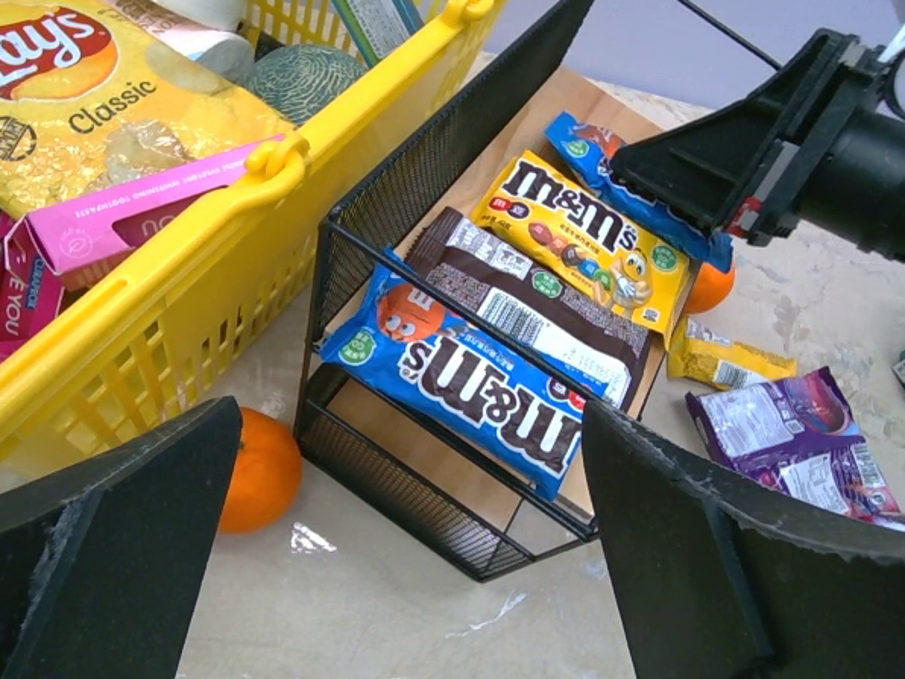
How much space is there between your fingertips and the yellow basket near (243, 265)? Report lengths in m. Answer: Approximately 0.170 m
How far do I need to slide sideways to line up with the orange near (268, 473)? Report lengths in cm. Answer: Left: 9.0 cm
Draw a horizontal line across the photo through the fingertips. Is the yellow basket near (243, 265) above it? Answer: Yes
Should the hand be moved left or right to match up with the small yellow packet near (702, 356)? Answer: Right
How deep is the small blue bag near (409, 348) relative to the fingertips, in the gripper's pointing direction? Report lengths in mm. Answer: Approximately 81 mm
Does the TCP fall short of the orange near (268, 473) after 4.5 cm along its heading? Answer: Yes
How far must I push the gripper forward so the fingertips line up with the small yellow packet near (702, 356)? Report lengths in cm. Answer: Approximately 24.4 cm
